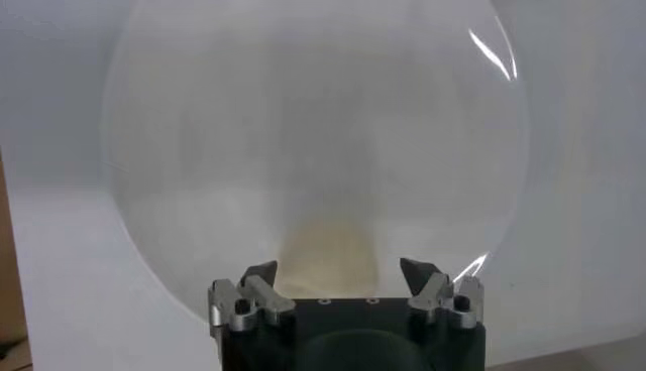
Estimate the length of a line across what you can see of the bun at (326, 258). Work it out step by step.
Actual size ≈ 8.2 cm
Endpoints: (278, 258), (377, 258)
Size in the image = 377 - 278 = 99 px
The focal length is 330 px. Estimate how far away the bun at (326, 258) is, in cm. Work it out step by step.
Depth = focal length * actual size / size in the image = 330 * 8.2 / 99 = 27.3 cm
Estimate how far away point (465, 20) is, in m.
0.254
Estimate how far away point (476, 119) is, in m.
0.274
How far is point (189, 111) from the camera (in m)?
0.229
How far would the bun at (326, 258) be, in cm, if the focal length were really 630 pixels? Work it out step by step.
Depth = focal length * actual size / size in the image = 630 * 8.2 / 99 = 52.2 cm
